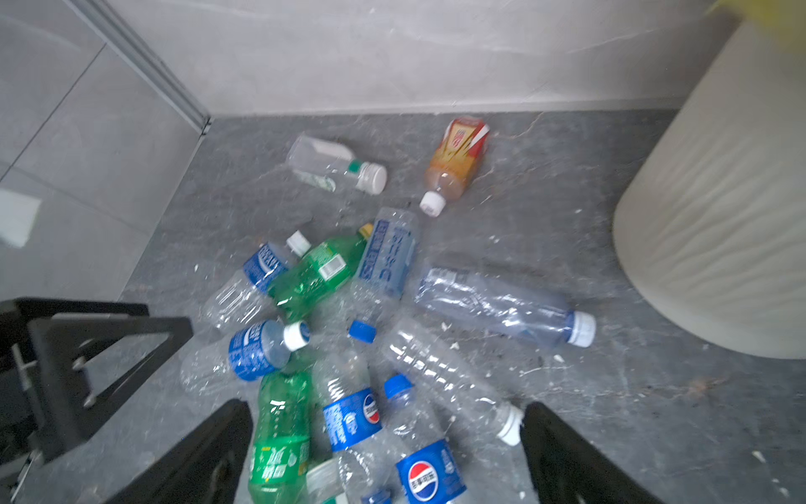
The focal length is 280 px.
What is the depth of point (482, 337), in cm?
33.8
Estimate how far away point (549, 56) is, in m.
0.395
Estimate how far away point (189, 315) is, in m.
0.461
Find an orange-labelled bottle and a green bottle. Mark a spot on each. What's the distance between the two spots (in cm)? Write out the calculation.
Orange-labelled bottle: pixel (457, 156), depth ≈ 37.3 cm
Green bottle: pixel (325, 268), depth ≈ 36.3 cm
Gap across the image ≈ 22.1 cm
Depth gap = 37.3 − 36.3 = 1.0 cm
Distance = √(gap across the image² + depth gap²) = √(22.1² + 1.0²) = 22.1 cm
